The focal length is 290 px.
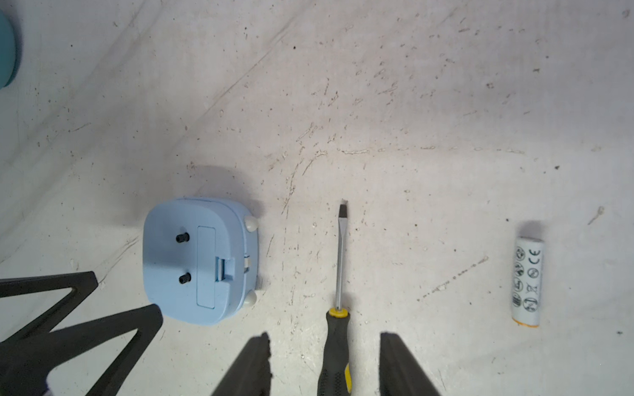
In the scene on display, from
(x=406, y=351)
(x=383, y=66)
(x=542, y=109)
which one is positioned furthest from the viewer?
(x=383, y=66)

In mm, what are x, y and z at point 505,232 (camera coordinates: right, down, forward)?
(121, 20, 182)

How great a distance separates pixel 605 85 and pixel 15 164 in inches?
23.22

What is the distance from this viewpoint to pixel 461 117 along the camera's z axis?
0.611ft

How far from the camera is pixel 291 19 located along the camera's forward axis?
223 mm

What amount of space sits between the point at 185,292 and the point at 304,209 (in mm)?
112

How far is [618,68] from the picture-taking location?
157mm

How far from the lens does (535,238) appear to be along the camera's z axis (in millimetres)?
176

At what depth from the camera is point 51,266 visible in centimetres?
35.4

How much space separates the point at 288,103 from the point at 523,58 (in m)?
0.160

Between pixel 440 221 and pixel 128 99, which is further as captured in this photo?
pixel 128 99

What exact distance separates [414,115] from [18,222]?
492mm

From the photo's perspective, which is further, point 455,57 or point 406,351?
point 455,57

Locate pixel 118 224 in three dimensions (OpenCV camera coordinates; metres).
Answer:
(-0.211, 0.025, 0.308)

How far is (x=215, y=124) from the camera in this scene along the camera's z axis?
0.255 m

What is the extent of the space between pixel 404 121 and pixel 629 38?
4.94 inches

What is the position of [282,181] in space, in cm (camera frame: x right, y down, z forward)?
(-2.8, -1.3, 23.6)

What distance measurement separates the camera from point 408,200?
0.201 m

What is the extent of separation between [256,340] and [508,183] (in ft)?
0.566

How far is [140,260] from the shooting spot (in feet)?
0.983

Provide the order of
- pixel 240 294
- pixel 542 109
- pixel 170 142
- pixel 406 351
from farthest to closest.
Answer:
pixel 170 142 > pixel 240 294 > pixel 542 109 > pixel 406 351

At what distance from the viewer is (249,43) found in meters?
0.238
